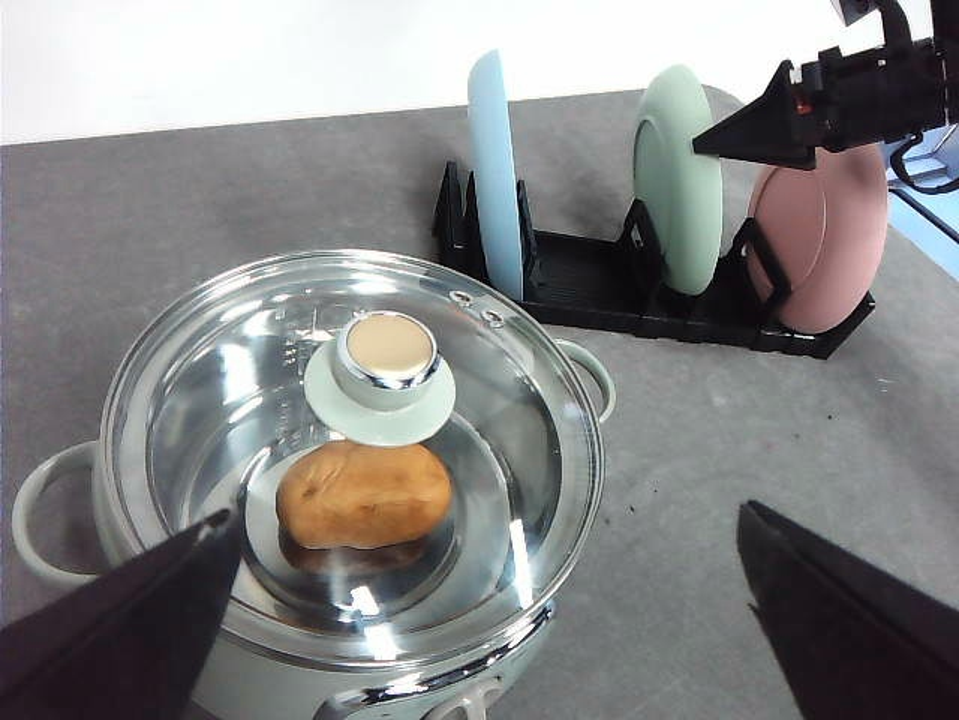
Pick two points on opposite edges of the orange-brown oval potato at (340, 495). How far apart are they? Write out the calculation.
Actual size ≈ 9.2 cm
Edge pixels: (277, 495), (450, 495)
Apparent size = 450 - 277 = 173 px
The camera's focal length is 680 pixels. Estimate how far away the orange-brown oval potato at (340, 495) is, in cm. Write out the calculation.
Depth = focal length · actual size / apparent size = 680 · 9.2 / 173 = 36.2 cm
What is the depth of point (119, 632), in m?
0.09
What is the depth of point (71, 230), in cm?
56.1
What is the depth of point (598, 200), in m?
0.79
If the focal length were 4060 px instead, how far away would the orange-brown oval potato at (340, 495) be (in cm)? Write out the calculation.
Depth = focal length · actual size / apparent size = 4060 · 9.2 / 173 = 215.9 cm
